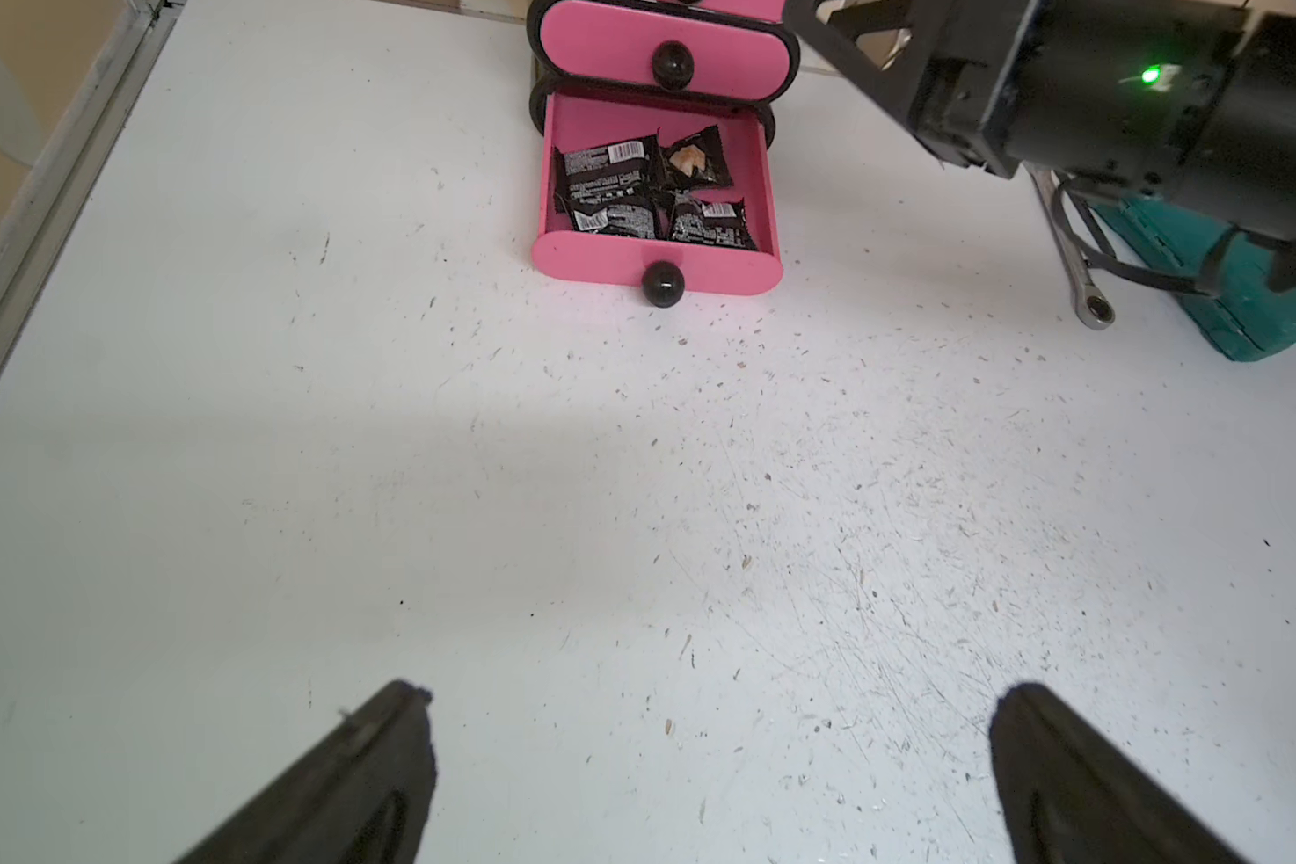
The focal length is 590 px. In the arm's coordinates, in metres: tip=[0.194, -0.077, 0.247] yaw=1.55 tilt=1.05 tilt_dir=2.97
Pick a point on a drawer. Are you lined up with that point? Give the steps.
Drawer: at (606, 38)
Spot straight below the gripper: (594, 751)
Offset right in the picture ≈ -0.043 m, ignoring height (the point only appears right of the landing spot because of the viewpoint)
Offset up in the picture ≈ 0.393 m
Picture right, in the arm's axes = (cos(yaw), sin(yaw)) = (cos(1.55), sin(1.55)) = (0.021, 1.000)
Picture up, in the arm's axes = (-sin(yaw), cos(yaw)) = (-1.000, 0.021)
Move = offset right × picture right + offset up × picture up = -0.043 × (0.021, 1.000) + 0.393 × (-1.000, 0.021) = (-0.394, -0.035) m
Target = tip + move = (0.194, -0.077) + (-0.394, -0.035) = (-0.200, -0.112) m
Length of the move = √((-0.394)² + (-0.035)²) = 0.396 m
Lined up (within 0.02 m)? 0.396 ≥ 0.02, so no
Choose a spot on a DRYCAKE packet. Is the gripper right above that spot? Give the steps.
DRYCAKE packet: at (617, 170)
Spot straight below the gripper: (594, 751)
Offset right in the picture ≈ -0.024 m, ignoring height (the point only appears right of the landing spot because of the viewpoint)
Offset up in the picture ≈ 0.344 m
Picture right, in the arm's axes = (cos(yaw), sin(yaw)) = (cos(1.55), sin(1.55)) = (0.021, 1.000)
Picture up, in the arm's axes = (-sin(yaw), cos(yaw)) = (-1.000, 0.021)
Move = offset right × picture right + offset up × picture up = -0.024 × (0.021, 1.000) + 0.344 × (-1.000, 0.021) = (-0.345, -0.017) m
Target = tip + move = (0.194, -0.077) + (-0.345, -0.017) = (-0.151, -0.094) m
Length of the move = √((-0.345)² + (-0.017)²) = 0.345 m
Lined up (within 0.02 m)? 0.345 ≥ 0.02, so no
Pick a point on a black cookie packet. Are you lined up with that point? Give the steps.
Black cookie packet: at (705, 221)
Spot straight below the gripper: (594, 751)
Offset right in the picture ≈ 0.044 m
Offset up in the picture ≈ 0.321 m
Picture right, in the arm's axes = (cos(yaw), sin(yaw)) = (cos(1.55), sin(1.55)) = (0.021, 1.000)
Picture up, in the arm's axes = (-sin(yaw), cos(yaw)) = (-1.000, 0.021)
Move = offset right × picture right + offset up × picture up = 0.044 × (0.021, 1.000) + 0.321 × (-1.000, 0.021) = (-0.320, 0.051) m
Target = tip + move = (0.194, -0.077) + (-0.320, 0.051) = (-0.126, -0.026) m
Length of the move = √((-0.320)² + 0.051²) = 0.324 m
Lined up (within 0.02 m)? 0.324 ≥ 0.02, so no
